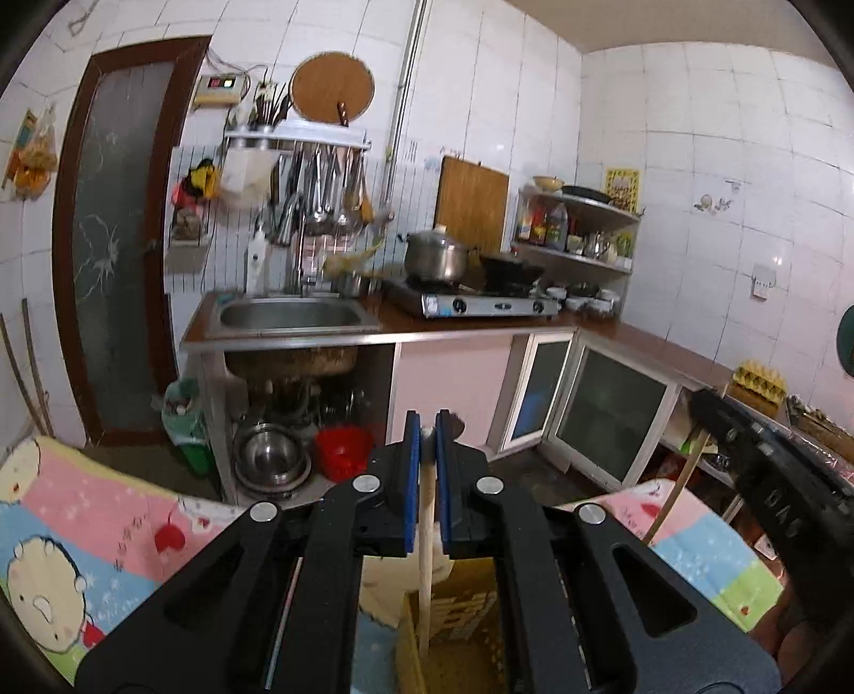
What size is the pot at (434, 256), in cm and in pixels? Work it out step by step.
Actual size ≈ 23.0 cm
Edge pixels: (405, 252), (468, 255)
Apparent size = √((468 − 405)² + (255 − 252)²) = 63 px
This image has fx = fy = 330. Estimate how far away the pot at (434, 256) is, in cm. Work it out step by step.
Depth = focal length × actual size / apparent size = 330 × 23.0 / 63 = 120.5 cm
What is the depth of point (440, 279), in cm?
118.3
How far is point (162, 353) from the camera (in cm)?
107.3
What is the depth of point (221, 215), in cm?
103.9
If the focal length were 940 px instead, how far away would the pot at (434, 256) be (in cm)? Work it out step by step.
Depth = focal length × actual size / apparent size = 940 × 23.0 / 63 = 343.2 cm
